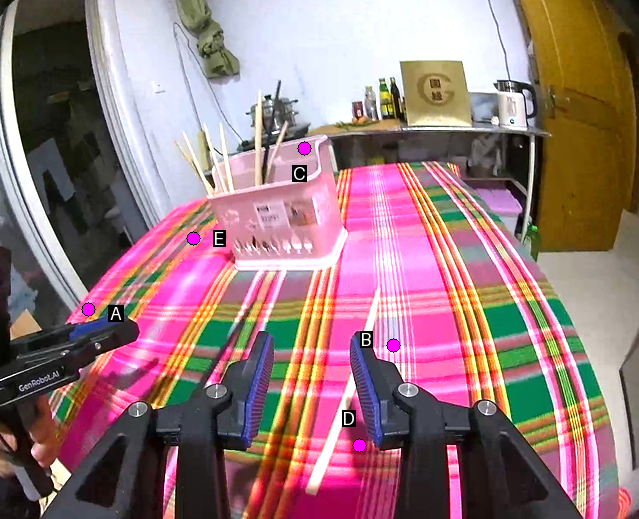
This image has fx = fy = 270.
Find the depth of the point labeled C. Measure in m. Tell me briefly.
Close to 0.334 m.
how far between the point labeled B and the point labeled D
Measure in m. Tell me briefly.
Straight line: 0.088 m.
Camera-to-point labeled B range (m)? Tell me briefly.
About 0.208 m.
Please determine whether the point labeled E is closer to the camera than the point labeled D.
nope
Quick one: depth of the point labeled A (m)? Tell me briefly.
About 0.372 m.
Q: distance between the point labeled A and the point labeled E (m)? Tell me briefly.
It's about 0.270 m.
